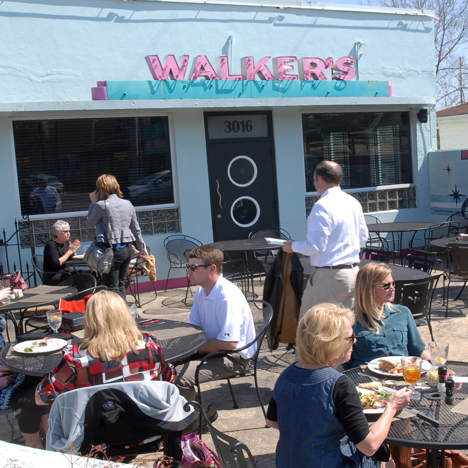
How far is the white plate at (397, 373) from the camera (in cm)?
338.9
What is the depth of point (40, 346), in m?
4.227
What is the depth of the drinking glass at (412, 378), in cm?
310.4
